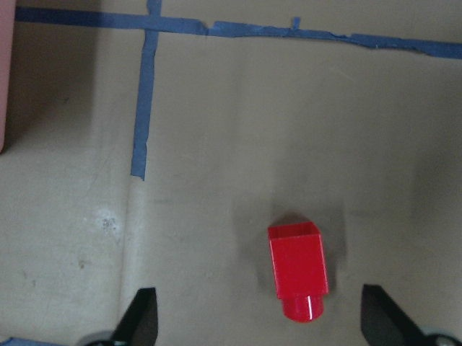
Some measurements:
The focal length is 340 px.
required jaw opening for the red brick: 3.0 cm.
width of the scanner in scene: Not in view.
